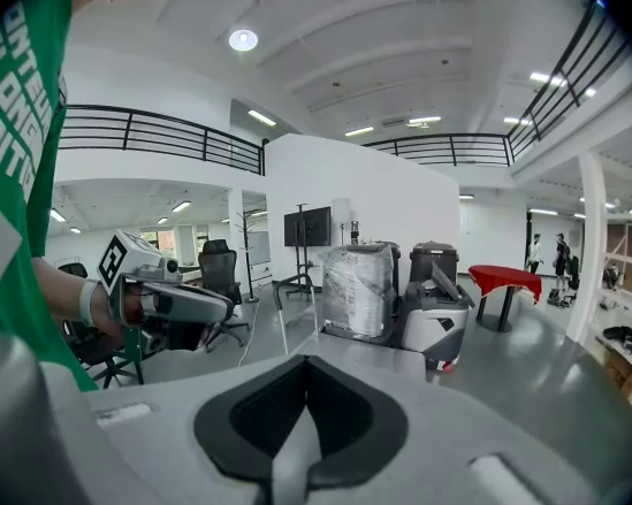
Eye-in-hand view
How far away does the cart near (351, 347) sit from the point where this was shot? (in m)

About 1.41 m.

How far into the scene is the point at (429, 370), counting from the camera? (in m)

I'd say 1.19 m.

How far are the cart near (351, 347) and the point at (358, 247) from each other? (in m)

Around 0.91 m.

How far does the camera sit from the point at (328, 315)? (in m)

Close to 1.71 m.

If I'm looking through this camera, how far away is the point at (317, 152)? (in m)

Approximately 3.37 m.

Can you tell me which is farther away, the point at (290, 251) or the point at (344, 321)?

I'd go with the point at (290, 251).

How far does the point at (358, 247) lie from the point of view of this shot? (in m)

I'd estimate 1.58 m.

